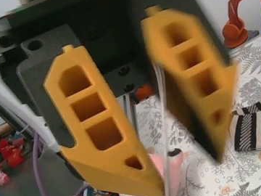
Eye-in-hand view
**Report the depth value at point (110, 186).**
Roughly 11.1 centimeters.

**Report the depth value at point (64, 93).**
Roughly 11.1 centimeters.

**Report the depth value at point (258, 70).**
Roughly 57.5 centimeters.

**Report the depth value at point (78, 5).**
Roughly 12.9 centimeters.

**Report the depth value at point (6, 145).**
Roughly 96.6 centimeters.

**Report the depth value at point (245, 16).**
Roughly 72.4 centimeters.

